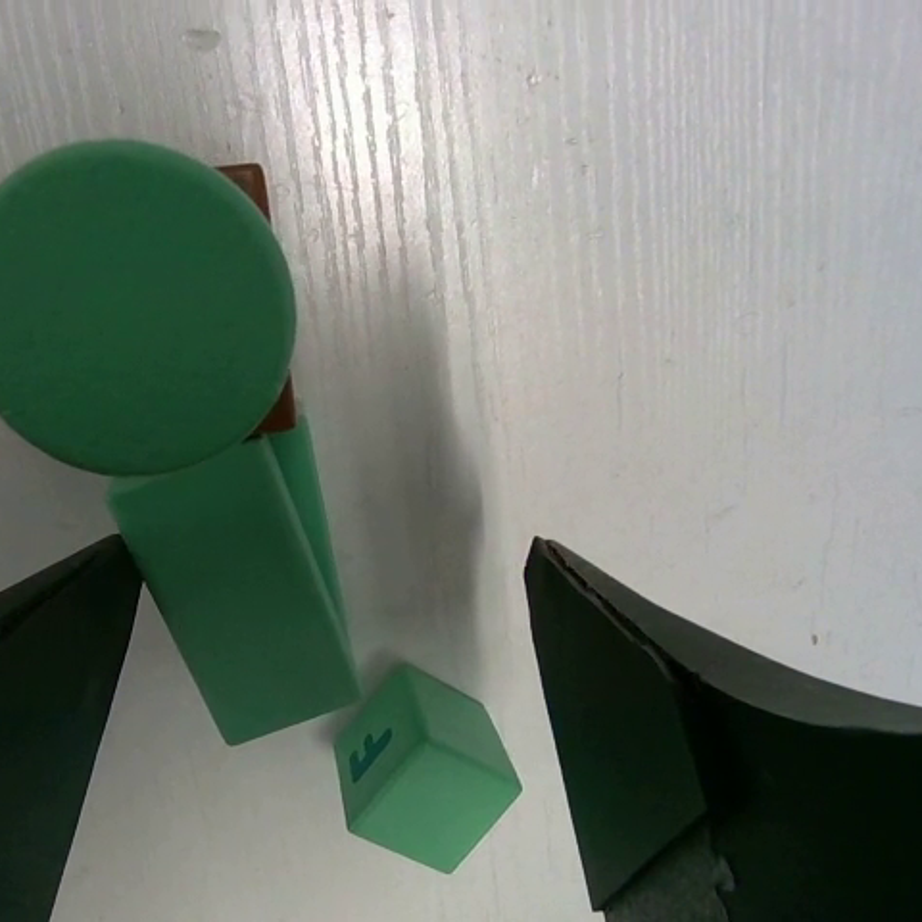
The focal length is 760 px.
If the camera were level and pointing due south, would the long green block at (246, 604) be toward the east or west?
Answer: east
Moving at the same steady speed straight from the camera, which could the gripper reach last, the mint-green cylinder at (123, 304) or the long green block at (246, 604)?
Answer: the long green block
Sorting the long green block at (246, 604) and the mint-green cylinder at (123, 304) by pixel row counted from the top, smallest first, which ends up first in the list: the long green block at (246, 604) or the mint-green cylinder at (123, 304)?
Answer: the mint-green cylinder
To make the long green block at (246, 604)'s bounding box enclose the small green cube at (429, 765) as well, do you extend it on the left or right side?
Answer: right
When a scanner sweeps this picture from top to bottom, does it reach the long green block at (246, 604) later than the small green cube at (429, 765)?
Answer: no
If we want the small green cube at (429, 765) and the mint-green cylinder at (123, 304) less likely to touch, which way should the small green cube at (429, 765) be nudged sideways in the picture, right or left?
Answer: right
